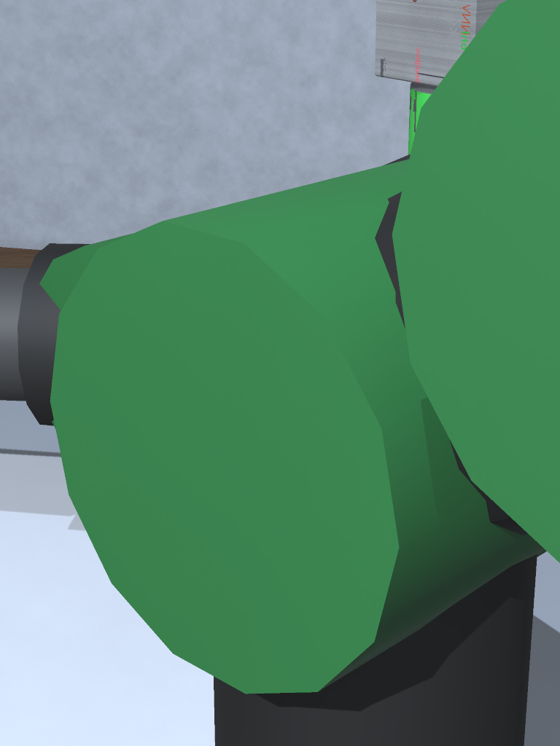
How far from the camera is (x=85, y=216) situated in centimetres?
368.5

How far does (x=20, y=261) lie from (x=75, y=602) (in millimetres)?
3144

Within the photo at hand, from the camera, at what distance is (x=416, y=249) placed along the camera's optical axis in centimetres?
24.2

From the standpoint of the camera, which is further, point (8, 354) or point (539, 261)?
point (8, 354)

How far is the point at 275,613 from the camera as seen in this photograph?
29.2 centimetres

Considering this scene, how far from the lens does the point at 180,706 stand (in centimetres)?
51.7

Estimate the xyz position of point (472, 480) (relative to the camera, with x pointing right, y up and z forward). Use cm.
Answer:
(3.3, -1.9, 24.6)

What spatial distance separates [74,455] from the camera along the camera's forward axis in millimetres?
327

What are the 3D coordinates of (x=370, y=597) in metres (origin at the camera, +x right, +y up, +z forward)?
(0.017, -0.043, 0.272)

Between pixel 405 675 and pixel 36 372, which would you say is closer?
pixel 405 675

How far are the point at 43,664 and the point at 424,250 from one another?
13.75 inches

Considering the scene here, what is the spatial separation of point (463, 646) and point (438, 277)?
11.0cm

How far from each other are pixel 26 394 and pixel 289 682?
0.31 m

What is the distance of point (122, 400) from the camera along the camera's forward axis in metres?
0.31

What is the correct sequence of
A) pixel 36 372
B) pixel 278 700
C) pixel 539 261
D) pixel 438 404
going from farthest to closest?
pixel 36 372 → pixel 278 700 → pixel 438 404 → pixel 539 261

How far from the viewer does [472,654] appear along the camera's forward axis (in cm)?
32.0

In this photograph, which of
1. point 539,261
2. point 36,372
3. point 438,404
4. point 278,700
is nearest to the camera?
point 539,261

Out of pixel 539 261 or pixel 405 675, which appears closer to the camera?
pixel 539 261

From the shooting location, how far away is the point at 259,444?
0.926ft

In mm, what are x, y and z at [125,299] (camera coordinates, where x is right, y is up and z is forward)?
(-32, 15, 299)

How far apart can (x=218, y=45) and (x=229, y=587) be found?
3.25 metres

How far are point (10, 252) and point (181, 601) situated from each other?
3.50m

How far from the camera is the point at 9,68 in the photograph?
359.8 centimetres
